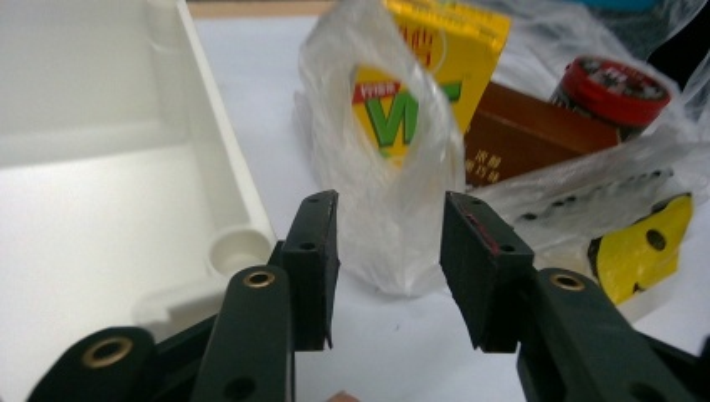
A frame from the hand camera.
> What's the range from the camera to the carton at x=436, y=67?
~17.0 cm.
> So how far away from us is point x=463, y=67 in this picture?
~16.6 cm.
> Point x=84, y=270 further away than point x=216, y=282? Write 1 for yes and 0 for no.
1
